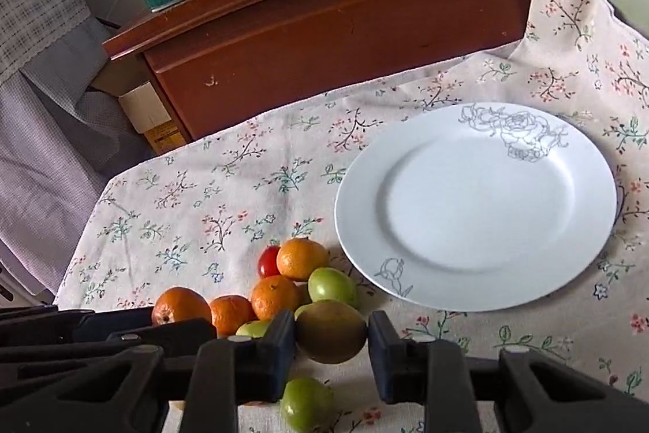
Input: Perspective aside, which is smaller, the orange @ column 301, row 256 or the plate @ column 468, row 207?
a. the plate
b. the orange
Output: b. the orange
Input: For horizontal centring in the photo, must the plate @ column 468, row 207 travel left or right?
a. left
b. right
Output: a. left
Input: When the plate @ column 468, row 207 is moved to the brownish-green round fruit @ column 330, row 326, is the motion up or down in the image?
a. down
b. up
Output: a. down
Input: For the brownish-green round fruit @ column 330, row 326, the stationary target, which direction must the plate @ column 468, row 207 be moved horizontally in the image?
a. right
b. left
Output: b. left
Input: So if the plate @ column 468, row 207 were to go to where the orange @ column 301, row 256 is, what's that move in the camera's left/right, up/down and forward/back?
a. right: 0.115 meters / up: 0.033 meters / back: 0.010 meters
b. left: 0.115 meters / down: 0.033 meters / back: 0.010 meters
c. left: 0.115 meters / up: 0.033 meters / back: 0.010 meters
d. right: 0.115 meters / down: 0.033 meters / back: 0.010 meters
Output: b. left: 0.115 meters / down: 0.033 meters / back: 0.010 meters
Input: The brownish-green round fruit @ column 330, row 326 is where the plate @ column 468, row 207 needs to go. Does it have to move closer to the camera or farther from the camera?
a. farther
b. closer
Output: b. closer
